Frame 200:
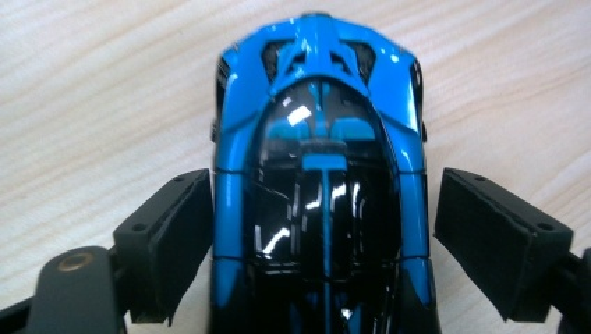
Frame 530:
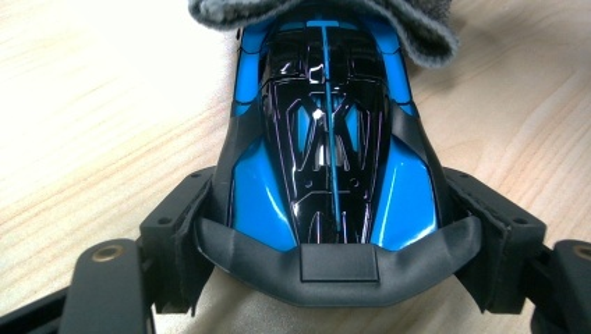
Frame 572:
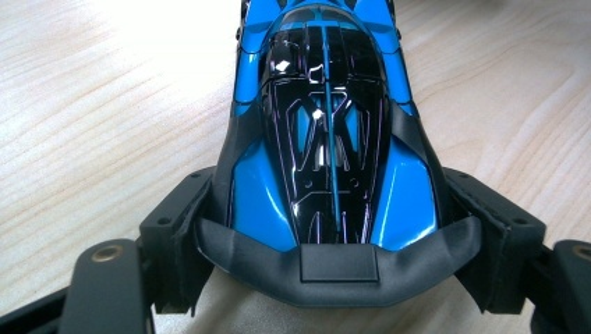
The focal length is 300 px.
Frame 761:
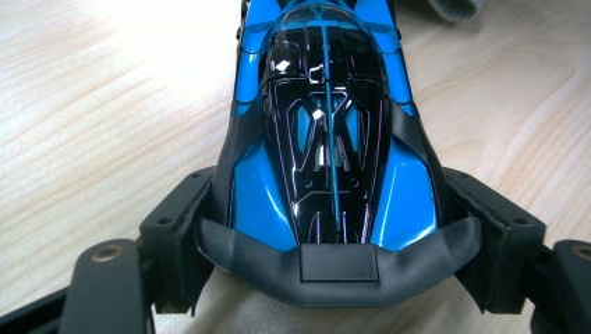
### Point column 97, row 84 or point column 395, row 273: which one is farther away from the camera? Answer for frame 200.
Point column 97, row 84.

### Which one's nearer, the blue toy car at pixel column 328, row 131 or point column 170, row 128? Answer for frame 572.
The blue toy car at pixel column 328, row 131.

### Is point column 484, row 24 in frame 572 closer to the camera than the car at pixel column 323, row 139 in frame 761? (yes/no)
No.

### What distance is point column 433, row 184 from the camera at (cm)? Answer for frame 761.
About 7.5 cm.

